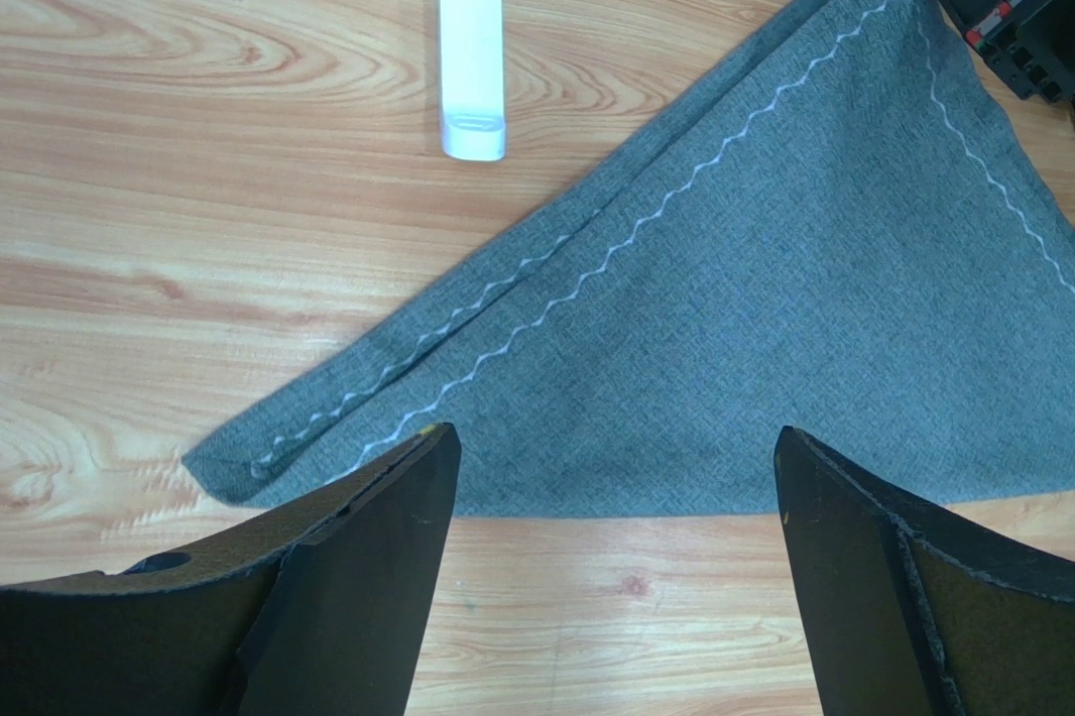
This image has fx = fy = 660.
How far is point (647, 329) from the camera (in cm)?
35.9
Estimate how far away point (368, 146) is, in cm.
31.7
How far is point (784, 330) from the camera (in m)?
0.38
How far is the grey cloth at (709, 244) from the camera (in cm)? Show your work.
Physical span ~ 24.5 cm
Endpoints: (701, 79), (723, 512)
Apparent span = sqrt((723 - 701)**2 + (512 - 79)**2) = 434 px
Depth = focal length * physical span / apparent span = 660 * 24.5 / 434 = 37.3 cm
